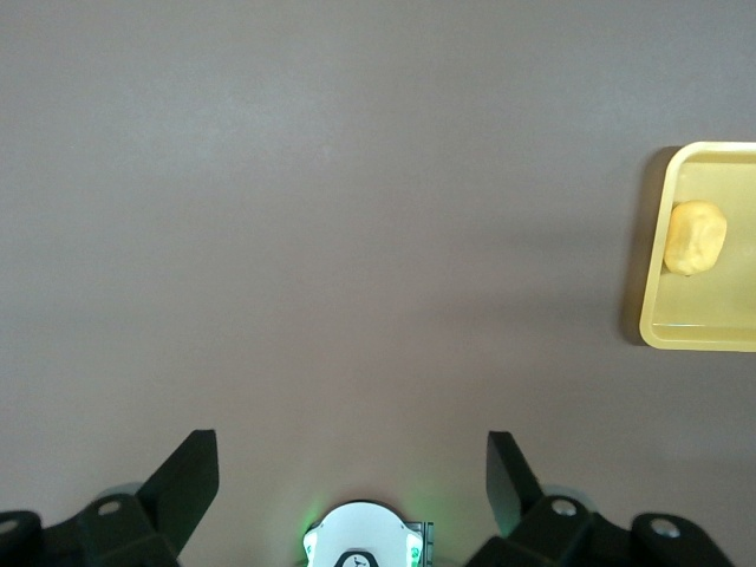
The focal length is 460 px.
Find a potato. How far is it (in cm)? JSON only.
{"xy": [697, 233], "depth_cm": 54.2}
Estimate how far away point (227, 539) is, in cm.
74.2
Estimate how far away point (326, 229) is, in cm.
60.5
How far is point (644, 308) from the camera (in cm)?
59.2
